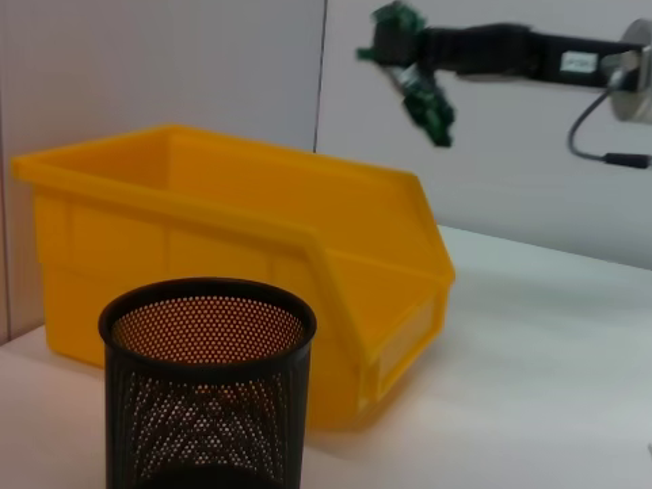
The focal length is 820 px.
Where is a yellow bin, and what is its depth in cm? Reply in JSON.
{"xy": [246, 256], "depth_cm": 41.4}
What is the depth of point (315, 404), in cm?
43.6
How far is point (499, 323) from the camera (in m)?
0.615
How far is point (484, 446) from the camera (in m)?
0.454
